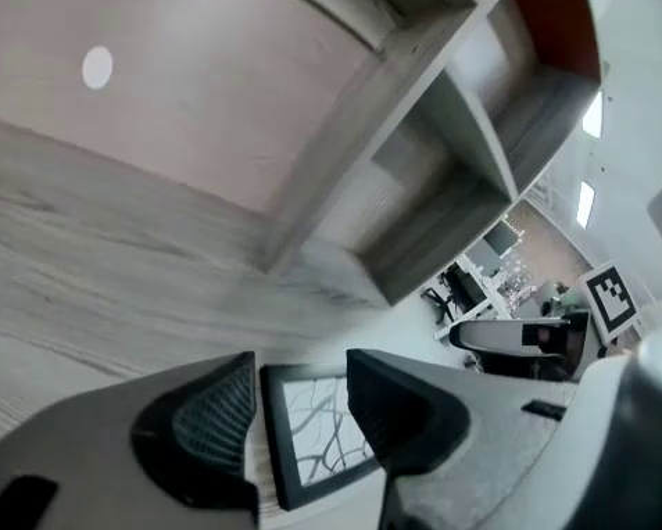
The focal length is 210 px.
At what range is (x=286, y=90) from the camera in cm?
19.6

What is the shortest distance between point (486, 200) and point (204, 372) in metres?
0.403

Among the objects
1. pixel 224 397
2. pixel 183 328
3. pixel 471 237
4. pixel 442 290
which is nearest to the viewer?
pixel 224 397

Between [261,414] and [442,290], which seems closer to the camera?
[261,414]

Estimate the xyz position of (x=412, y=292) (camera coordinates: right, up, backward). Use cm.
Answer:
(14.8, -4.9, -37.4)

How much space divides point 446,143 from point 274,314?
0.365m

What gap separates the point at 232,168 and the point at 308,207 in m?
0.142

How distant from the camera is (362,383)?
0.085 metres

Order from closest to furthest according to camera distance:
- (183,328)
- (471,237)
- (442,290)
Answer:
(183,328) < (471,237) < (442,290)

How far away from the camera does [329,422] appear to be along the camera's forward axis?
18.0cm

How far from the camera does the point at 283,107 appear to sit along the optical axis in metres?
0.210

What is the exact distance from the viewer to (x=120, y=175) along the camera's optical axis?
0.172m

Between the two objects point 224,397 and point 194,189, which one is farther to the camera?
point 194,189

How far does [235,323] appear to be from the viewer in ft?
0.595

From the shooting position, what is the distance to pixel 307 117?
8.89 inches

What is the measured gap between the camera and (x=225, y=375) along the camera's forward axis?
0.067 meters

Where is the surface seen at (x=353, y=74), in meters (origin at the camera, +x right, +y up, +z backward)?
(0.034, 0.228, -0.197)

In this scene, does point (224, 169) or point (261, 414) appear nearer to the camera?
point (261, 414)

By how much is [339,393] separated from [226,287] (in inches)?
6.41

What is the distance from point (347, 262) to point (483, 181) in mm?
277

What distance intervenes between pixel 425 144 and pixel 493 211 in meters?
0.149

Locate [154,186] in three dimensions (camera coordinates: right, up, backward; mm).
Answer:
(-225, 100, -203)

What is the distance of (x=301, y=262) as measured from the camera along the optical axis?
30.6 centimetres
